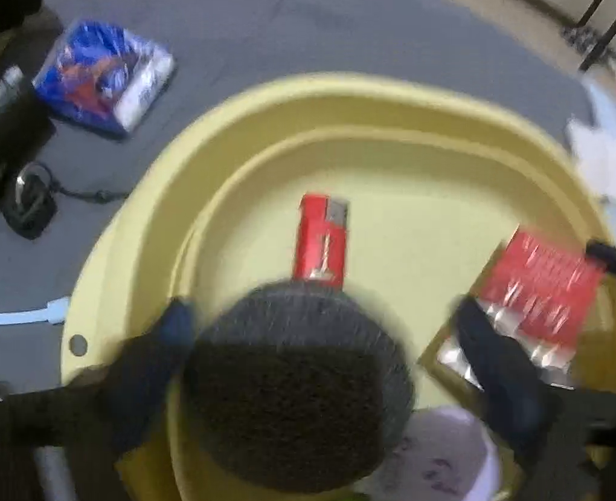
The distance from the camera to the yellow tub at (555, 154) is 17 cm.
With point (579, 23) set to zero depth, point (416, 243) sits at -114 cm.
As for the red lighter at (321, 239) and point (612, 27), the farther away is point (612, 27).
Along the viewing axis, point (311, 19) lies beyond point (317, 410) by 12 cm.
